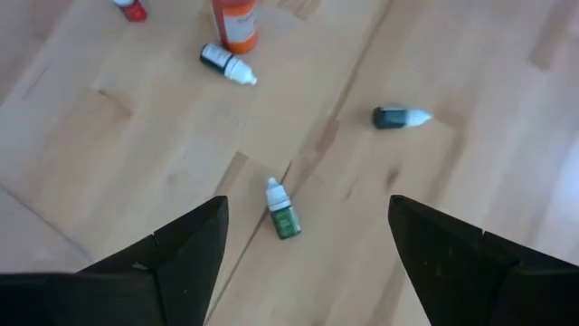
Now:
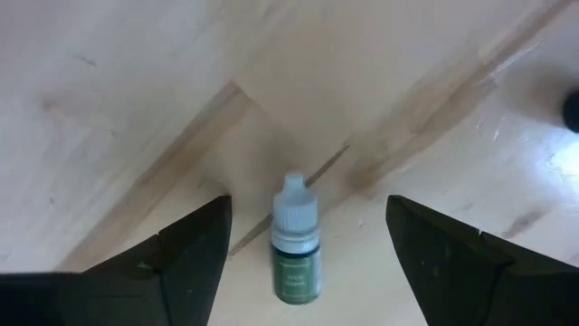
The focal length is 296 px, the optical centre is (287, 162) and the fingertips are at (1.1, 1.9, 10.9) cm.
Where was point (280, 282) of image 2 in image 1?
[278, 227]
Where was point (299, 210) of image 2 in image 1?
[276, 189]
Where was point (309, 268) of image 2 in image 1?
[289, 214]
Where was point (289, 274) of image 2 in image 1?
[280, 220]
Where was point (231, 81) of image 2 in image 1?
[237, 151]
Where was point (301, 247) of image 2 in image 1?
[282, 205]
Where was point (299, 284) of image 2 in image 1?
[287, 224]
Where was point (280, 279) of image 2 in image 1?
[278, 225]
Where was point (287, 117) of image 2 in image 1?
[262, 158]
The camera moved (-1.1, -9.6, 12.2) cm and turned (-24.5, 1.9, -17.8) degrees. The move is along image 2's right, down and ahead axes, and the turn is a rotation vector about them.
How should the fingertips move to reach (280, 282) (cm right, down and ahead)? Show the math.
Same point in image 1: (278, 227)
Lens distortion: small
Corrected for the turn = (278, 227) rotated by (24.5, -1.9, 17.8) degrees = (268, 93)
Disparity in y = 93 - 282 = -189 px
Pixels from centre = 93 - 162 = -69 px
Depth = (focal length * move down - pixels from centre * move ahead) / disparity = (296 * (-9.6) - (-69) * 12.2) / (-189) = (-2841.6 - (-841.8)) / (-189) = -1999.8 / (-189) = 10.6 cm
Right of the camera = (x - centre x) * depth / focal length = (280 - 287) * 10.6 / 296 = -0.3 cm
Down from the camera = (y - centre y) * depth / focal length = (282 - 162) * 10.6 / 296 = 4.3 cm
From the fingertips = (right, down, depth) - fingertips = (-0.3, 4.3, 10.6) - (1.1, 1.9, 10.9) = (-1.4, 2.4, -0.3) cm
Between the fingers? no
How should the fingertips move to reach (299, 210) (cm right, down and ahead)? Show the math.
Same point in image 1: (276, 189)
Lens distortion: small
Corrected for the turn = (276, 189) rotated by (24.5, -1.9, 17.8) degrees = (278, 54)
Disparity in y = 54 - 210 = -156 px
Pixels from centre = 54 - 162 = -108 px
Depth = (focal length * move down - pixels from centre * move ahead) / disparity = (296 * (-9.6) - (-108) * 12.2) / (-156) = (-2841.6 - (-1317.6)) / (-156) = -1524 / (-156) = 9.8 cm
Right of the camera = (x - centre x) * depth / focal length = (299 - 287) * 9.8 / 296 = 0.4 cm
Down from the camera = (y - centre y) * depth / focal length = (210 - 162) * 9.8 / 296 = 1.6 cm
From the fingertips = (right, down, depth) - fingertips = (0.4, 1.6, 9.8) - (1.1, 1.9, 10.9) = (-0.7, -0.3, -1.1) cm
Between the fingers? yes
